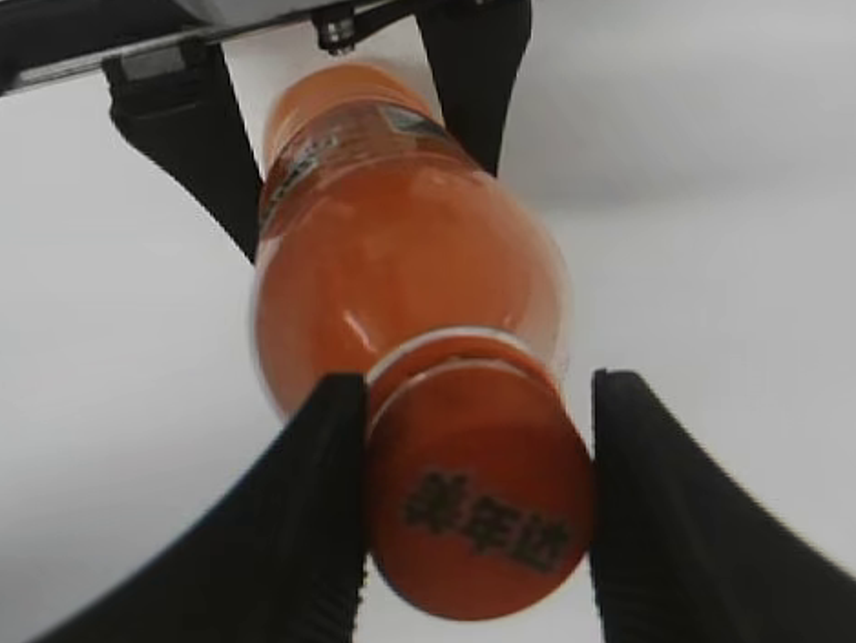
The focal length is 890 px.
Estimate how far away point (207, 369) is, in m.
0.344
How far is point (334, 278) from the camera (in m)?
0.134
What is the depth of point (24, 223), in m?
0.316
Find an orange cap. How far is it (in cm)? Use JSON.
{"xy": [480, 501], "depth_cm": 10.1}
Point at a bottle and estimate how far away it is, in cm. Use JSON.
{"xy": [407, 274], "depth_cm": 13.2}
